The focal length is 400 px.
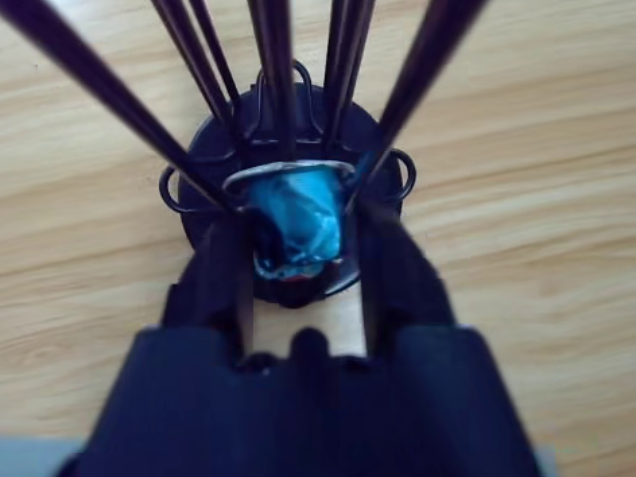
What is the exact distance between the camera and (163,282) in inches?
7.82

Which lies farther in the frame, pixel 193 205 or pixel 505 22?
pixel 505 22

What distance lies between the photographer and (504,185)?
0.207m

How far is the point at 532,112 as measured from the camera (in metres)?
0.211

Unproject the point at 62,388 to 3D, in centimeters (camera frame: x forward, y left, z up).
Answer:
(19.3, 12.5, -7.4)

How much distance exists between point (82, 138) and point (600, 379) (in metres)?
0.288

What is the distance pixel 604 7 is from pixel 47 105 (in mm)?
304

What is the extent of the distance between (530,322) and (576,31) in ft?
0.516

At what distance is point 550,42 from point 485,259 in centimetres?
12.3

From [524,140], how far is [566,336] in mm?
100

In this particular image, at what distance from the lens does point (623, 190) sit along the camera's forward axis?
0.208 m

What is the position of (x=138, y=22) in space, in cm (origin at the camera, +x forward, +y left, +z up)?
(21.2, 9.7, 11.7)

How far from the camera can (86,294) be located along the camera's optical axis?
0.197m

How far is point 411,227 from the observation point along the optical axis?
20.4 cm

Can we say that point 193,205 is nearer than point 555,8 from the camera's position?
Yes

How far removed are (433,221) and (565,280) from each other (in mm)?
71

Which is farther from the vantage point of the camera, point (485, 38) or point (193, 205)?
point (485, 38)

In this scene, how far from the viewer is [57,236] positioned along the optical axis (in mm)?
200

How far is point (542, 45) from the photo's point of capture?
21.5 cm

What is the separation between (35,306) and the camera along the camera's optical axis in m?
0.196

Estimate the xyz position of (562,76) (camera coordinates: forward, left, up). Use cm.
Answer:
(21.3, -12.9, 8.6)
